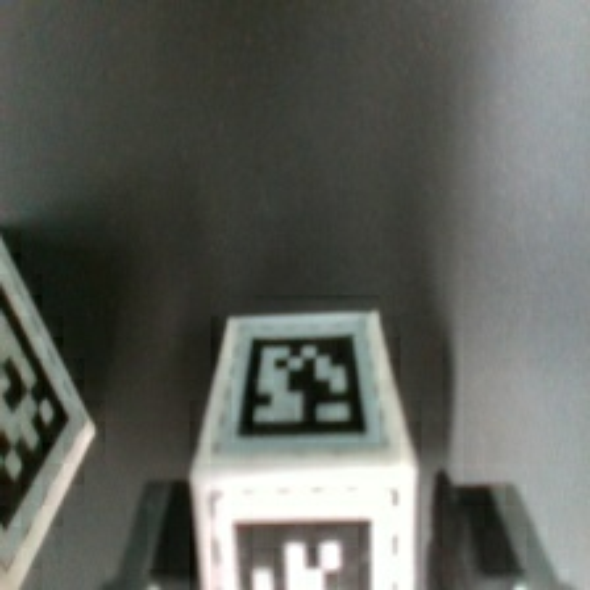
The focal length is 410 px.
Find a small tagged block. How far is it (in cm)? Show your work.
Location: (304, 475)
Edges: (198, 451), (412, 451)
Size in pixels = 412 - 198 = 214 px
Actual size ≈ 3.1 cm
Depth = focal length × actual size / size in pixels = 410 × 3.1 / 214 = 5.9 cm
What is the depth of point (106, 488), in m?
0.09
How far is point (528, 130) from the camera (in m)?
0.08
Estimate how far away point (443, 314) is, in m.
0.09
